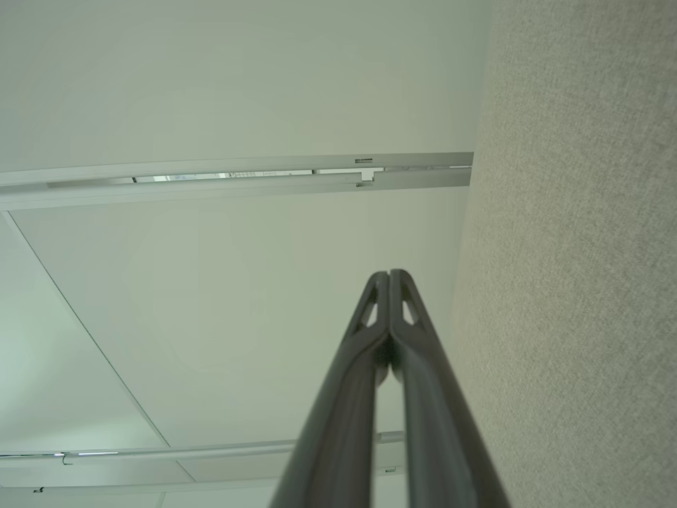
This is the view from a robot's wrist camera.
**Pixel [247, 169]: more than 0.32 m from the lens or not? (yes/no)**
yes

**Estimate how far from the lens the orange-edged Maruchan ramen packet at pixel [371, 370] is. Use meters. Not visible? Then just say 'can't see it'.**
can't see it

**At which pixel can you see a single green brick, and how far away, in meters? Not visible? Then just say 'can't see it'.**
can't see it

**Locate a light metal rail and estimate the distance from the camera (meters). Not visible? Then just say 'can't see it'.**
[209, 180], 0.728 m

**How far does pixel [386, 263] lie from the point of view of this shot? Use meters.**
0.831

